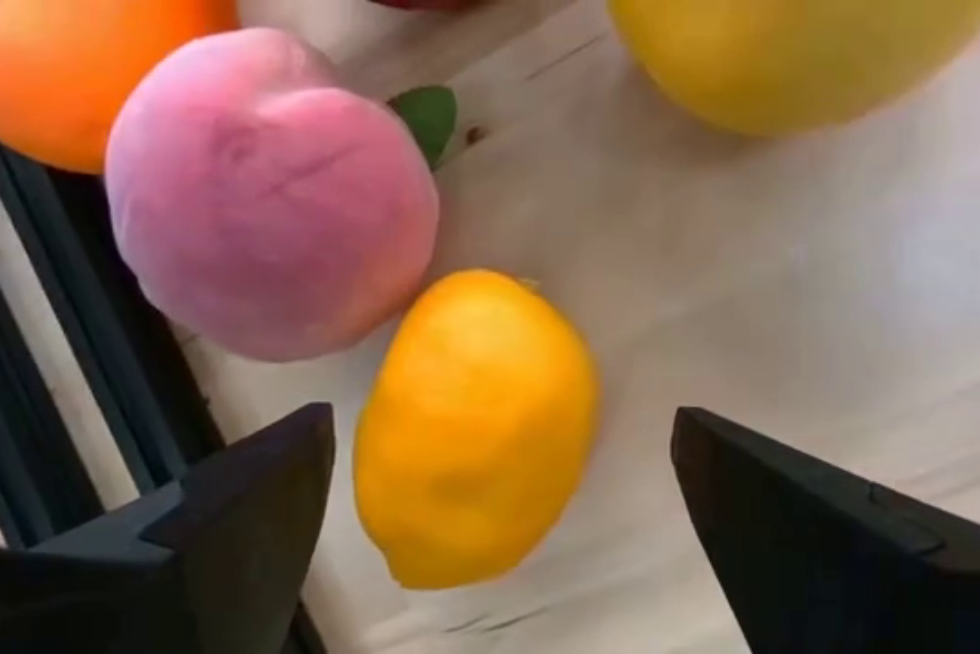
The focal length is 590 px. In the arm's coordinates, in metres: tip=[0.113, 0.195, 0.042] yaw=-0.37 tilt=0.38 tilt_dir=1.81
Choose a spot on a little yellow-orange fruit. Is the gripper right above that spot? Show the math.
Little yellow-orange fruit: pixel (474, 422)
Spot straight below the gripper: (530, 415)
Offset right in the picture ≈ -0.011 m
Offset up in the picture ≈ -0.001 m
Picture right, in the arm's axes = (cos(yaw), sin(yaw)) = (cos(-0.37), sin(-0.37)) = (0.932, -0.362)
Picture up, in the arm's axes = (-sin(yaw), cos(yaw)) = (0.362, 0.932)
Move = offset right × picture right + offset up × picture up = -0.011 × (0.932, -0.362) + (-0.001) × (0.362, 0.932) = (-0.011, 0.003) m
Goal = tip + move = (0.113, 0.195) + (-0.011, 0.003) = (0.102, 0.198) m
Length of the move = √((-0.011)² + 0.003²) = 0.011 m
Lined up (within 0.02 m)? 0.011 < 0.02, so yes
